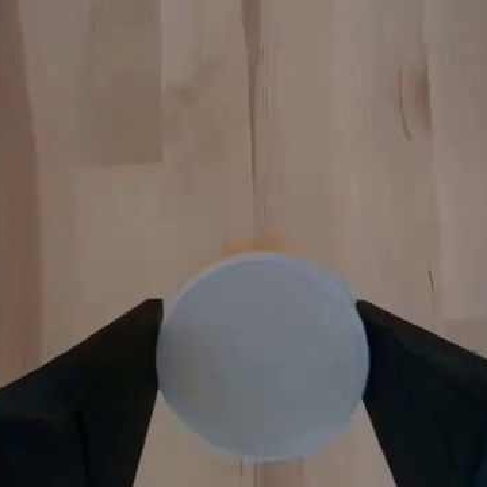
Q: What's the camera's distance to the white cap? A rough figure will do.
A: 3 inches
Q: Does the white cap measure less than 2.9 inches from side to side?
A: yes
